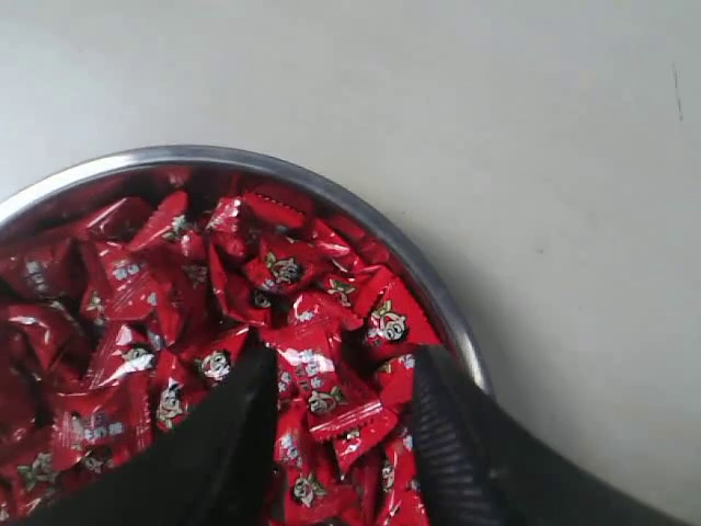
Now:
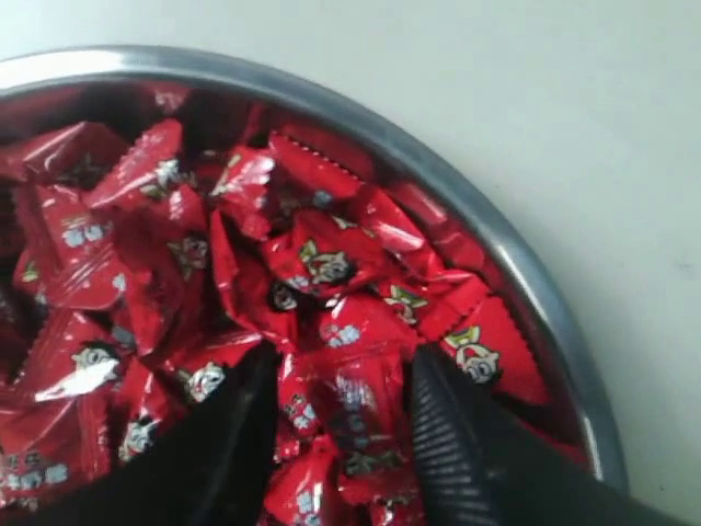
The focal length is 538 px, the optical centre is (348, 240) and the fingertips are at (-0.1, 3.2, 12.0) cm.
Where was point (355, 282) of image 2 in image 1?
[304, 278]
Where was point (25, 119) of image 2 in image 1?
[87, 201]
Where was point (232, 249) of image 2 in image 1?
[223, 268]
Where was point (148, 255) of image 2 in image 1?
[169, 274]
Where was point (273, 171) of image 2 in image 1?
[241, 208]
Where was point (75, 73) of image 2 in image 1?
[118, 167]
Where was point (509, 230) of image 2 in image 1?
[397, 232]
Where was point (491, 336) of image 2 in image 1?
[398, 305]
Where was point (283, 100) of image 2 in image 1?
[250, 168]
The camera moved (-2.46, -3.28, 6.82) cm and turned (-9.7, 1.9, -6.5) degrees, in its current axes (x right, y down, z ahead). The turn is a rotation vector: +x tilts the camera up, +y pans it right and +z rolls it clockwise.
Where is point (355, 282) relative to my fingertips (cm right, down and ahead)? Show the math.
Match in image 1: (304, 278)
Lens distortion: small
Corrected for the turn = (304, 278) rotated by (9.7, -1.9, 6.5) degrees = (287, 181)
Parallax in y = 181 − 282 = -101 px
Pixels from centre = 181 − 240 = -59 px
Depth = (focal length × move down − pixels from centre × move ahead) ÷ parallax = (538 × (-3.28) − (-59) × 6.82) ÷ (-101) = (-1764.64 − (-402.38)) ÷ (-101) = -1362.26 ÷ (-101) = 13.5 cm
Right of the camera = (x − centre x) × depth ÷ focal length = (355 − 348) × 13.5 ÷ 538 = 0.2 cm
Down from the camera = (y − centre y) × depth ÷ focal length = (282 − 240) × 13.5 ÷ 538 = 1.1 cm
From the fingertips = (right, down, depth) − fingertips = (0.2, 1.1, 13.5) − (-0.1, 3.2, 12.0) = (0.3, -2.1, 1.5) cm
If I closed now, would that point be between the fingertips? no
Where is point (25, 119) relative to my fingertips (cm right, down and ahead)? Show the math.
Match in image 1: (87, 201)
Lens distortion: small
Corrected for the turn = (87, 201) rotated by (9.7, -1.9, 6.5) degrees = (67, 74)
Parallax in y = 74 − 119 = -45 px
Pixels from centre = 74 − 240 = -166 px
Depth = (focal length × move down − pixels from centre × move ahead) ÷ parallax = (538 × (-3.28) − (-166) × 6.82) ÷ (-45) = (-1764.64 − (-1132.12)) ÷ (-45) = -632.52 ÷ (-45) = 14.1 cm
Right of the camera = (x − centre x) × depth ÷ focal length = (25 − 348) × 14.1 ÷ 538 = -8.5 cm
Down from the camera = (y − centre y) × depth ÷ focal length = (119 − 240) × 14.1 ÷ 538 = -3.2 cm
From the fingertips = (right, down, depth) − fingertips = (-8.5, -3.2, 14.1) − (-0.1, 3.2, 12.0) = (-8.4, -6.4, 2.1) cm
If I closed now, would that point be between the fingertips? no
